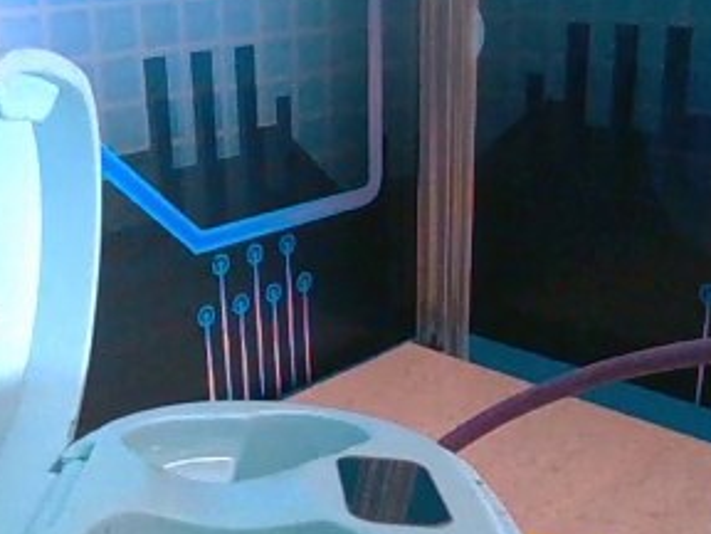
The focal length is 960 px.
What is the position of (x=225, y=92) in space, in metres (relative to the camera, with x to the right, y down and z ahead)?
(-0.101, -0.135, 0.737)

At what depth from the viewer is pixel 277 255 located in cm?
81.4

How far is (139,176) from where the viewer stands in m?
0.69

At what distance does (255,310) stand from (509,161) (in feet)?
0.90

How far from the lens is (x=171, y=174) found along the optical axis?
715mm

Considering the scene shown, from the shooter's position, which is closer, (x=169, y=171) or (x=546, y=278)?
(x=169, y=171)

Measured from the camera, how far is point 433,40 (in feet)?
2.89

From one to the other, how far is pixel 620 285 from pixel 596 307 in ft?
0.11

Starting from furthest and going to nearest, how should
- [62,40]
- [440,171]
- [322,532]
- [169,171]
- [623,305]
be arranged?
[440,171]
[623,305]
[169,171]
[62,40]
[322,532]

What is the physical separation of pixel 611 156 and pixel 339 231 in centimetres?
23.8

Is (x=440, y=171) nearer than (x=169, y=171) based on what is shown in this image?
No

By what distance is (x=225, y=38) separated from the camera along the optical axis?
725 millimetres

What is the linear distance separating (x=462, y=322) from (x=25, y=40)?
1.707 feet

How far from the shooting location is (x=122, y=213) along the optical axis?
690 mm

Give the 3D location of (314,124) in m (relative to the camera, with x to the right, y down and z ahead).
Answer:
(-0.035, -0.120, 0.813)

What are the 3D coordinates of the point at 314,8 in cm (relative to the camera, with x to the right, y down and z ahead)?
(-3.4, -21.2, 78.5)

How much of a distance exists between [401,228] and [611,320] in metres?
0.20

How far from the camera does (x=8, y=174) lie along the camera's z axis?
3.41 inches

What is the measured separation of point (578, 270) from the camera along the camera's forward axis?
0.87 metres

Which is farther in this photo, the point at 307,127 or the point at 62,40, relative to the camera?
the point at 307,127

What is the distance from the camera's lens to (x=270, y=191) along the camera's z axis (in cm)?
79.1

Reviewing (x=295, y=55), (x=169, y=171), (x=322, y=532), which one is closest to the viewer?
(x=322, y=532)
